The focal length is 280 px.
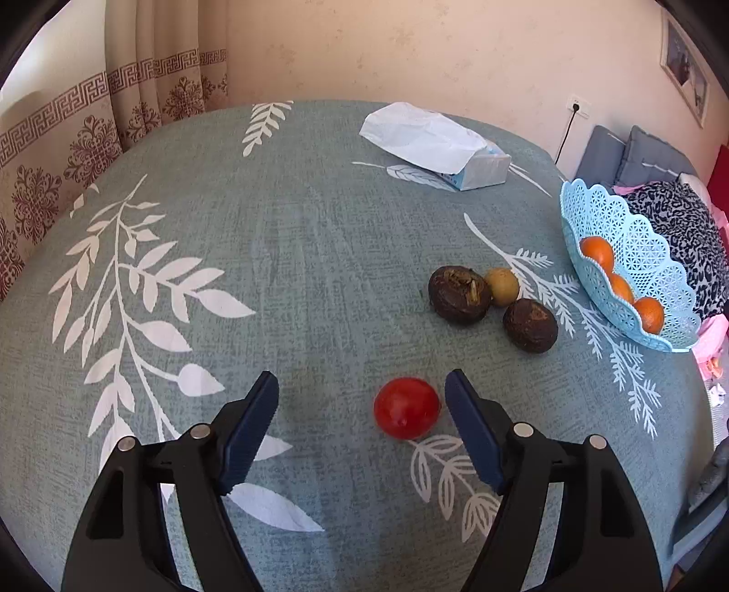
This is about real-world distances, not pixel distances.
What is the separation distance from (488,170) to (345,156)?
0.520 ft

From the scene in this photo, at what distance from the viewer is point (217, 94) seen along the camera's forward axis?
68.0 cm

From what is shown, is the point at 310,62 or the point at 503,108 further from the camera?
the point at 503,108

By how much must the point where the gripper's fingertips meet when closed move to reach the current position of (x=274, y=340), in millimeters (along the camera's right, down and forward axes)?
(-47, -13, 16)

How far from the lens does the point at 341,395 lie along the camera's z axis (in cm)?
13.3

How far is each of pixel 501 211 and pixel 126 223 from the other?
371 mm

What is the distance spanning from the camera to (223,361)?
13.5 cm

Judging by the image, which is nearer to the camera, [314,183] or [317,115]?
[314,183]

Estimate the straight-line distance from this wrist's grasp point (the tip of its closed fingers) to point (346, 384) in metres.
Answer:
0.012

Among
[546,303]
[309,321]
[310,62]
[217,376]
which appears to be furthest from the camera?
[310,62]

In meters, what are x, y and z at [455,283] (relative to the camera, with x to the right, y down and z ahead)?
(0.055, -0.010, 0.157)

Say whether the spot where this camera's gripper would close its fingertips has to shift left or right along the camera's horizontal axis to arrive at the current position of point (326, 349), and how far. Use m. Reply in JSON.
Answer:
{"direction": "left", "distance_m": 0.018}

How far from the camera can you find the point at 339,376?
13.9 cm

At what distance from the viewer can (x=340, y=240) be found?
19.9 centimetres

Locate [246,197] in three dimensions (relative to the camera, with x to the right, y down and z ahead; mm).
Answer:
(-101, -91, 222)

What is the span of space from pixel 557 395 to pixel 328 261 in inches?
6.93

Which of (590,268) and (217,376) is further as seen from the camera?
(590,268)

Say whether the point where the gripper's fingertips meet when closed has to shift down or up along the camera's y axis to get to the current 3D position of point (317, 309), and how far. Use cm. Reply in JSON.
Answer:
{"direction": "up", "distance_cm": 3.0}

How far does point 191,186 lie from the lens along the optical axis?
0.233 m

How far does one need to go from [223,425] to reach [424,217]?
0.687ft

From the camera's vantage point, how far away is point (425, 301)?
0.571 feet

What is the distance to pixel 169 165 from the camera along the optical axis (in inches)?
10.44

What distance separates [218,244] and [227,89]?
0.950m

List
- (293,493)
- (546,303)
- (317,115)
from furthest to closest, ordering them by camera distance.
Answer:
(317,115), (546,303), (293,493)

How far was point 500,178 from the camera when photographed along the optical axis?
0.283 m

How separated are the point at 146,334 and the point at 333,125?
338mm

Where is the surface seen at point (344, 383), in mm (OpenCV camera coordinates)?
(-9, 41, 137)
